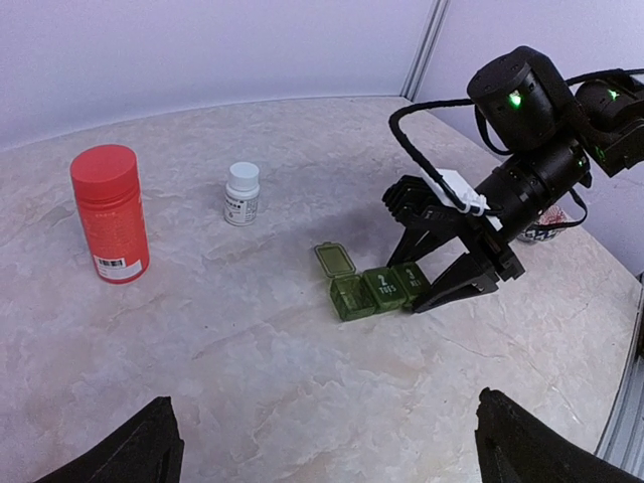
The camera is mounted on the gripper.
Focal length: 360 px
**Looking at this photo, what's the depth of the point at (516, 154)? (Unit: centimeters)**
26 cm

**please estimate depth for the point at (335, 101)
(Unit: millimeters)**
689 mm

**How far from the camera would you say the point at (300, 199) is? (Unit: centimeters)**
41 cm

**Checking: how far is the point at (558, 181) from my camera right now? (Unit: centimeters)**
24 cm

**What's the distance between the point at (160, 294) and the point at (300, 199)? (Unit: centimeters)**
20 cm

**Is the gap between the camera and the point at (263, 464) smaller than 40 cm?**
yep

